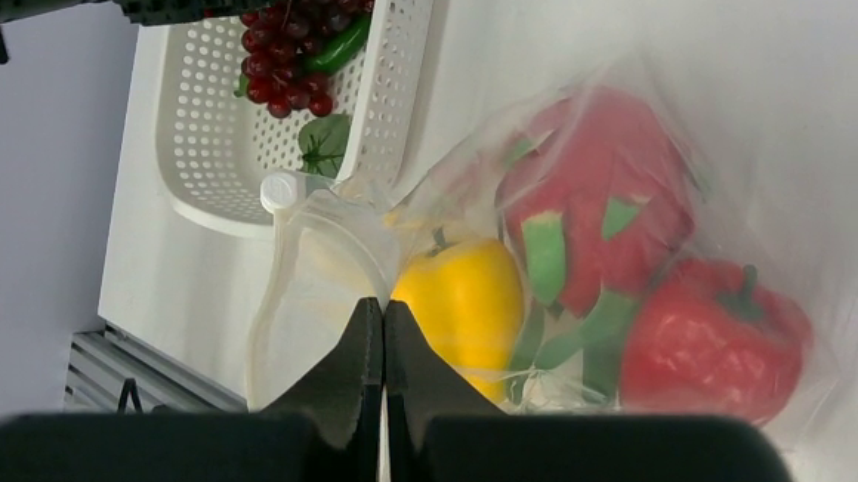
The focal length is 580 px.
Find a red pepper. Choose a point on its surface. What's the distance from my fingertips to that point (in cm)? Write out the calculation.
Where the fingertips would meet: pixel (383, 314), depth ≈ 14.9 cm
Red pepper: pixel (718, 343), depth ≈ 25.4 cm
Forward = object depth - fingertip depth = 25.4 - 14.9 = 10.5 cm
Right of the fingertips ≈ 14.6 cm
Down from the fingertips ≈ 2.7 cm
Distance = √(forward² + right² + down²) = √(10.5² + 14.6² + 2.7²) = 18.2 cm
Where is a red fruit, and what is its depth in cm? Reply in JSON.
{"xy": [320, 105], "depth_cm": 47.0}
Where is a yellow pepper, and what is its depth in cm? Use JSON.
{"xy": [462, 290], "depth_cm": 27.5}
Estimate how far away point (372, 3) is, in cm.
43.1
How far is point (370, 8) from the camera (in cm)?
43.3
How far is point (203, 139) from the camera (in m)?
0.525
